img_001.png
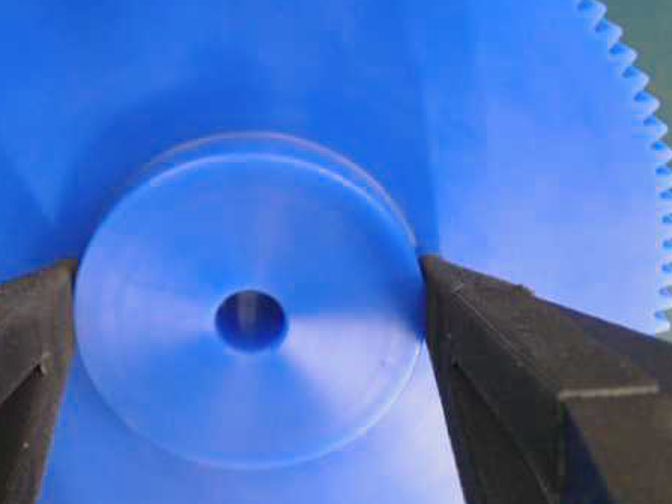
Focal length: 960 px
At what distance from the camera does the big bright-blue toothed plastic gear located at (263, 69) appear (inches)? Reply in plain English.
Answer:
The distance between the camera and the big bright-blue toothed plastic gear located at (263, 69) comes out to 6.6 inches.
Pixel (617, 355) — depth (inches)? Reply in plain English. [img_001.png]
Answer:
The scene depth at pixel (617, 355) is 4.3 inches.
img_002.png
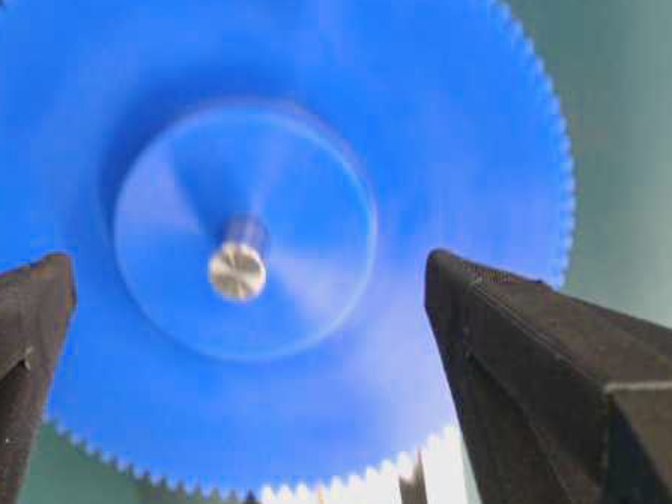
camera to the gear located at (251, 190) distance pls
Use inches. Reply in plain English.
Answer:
Seen from the camera, the gear located at (251, 190) lies at a depth of 8.7 inches.
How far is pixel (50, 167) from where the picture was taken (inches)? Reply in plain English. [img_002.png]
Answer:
The distance between the lens and pixel (50, 167) is 8.9 inches.
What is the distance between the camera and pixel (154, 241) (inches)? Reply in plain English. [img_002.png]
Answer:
Pixel (154, 241) has a depth from the camera of 8.8 inches.
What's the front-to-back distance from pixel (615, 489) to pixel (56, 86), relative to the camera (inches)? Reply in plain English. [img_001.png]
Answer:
The camera's distance to pixel (56, 86) is greater than its distance to pixel (615, 489) by 3.1 inches.
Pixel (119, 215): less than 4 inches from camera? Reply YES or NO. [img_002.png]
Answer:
NO.
